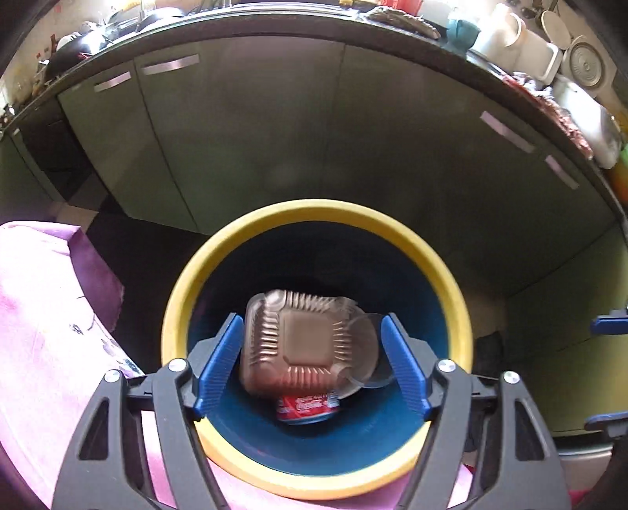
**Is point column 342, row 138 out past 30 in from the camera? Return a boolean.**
false

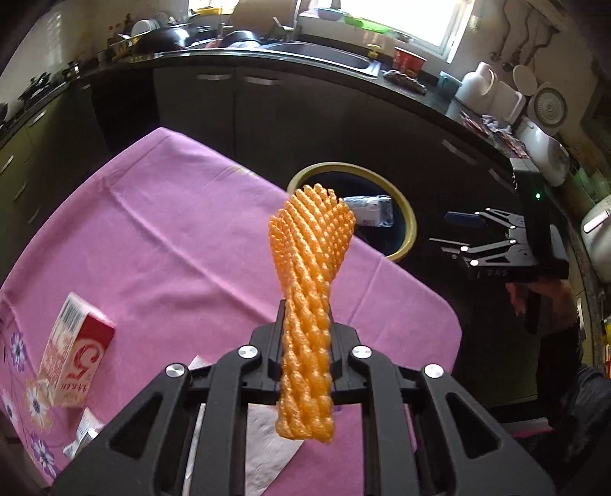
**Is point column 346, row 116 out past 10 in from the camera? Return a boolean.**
true

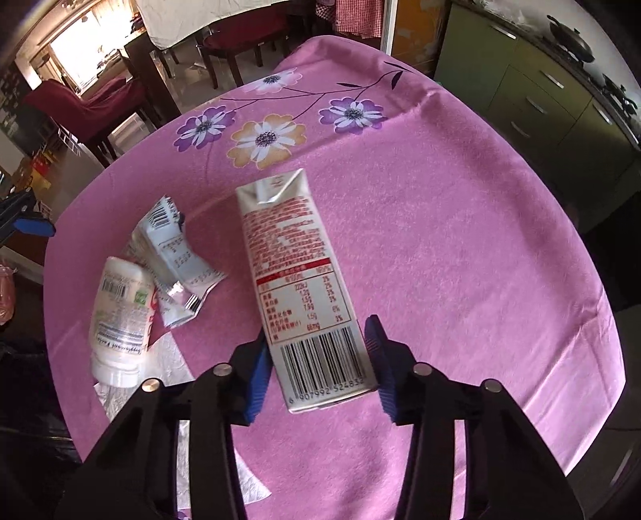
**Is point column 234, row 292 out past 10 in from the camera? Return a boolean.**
false

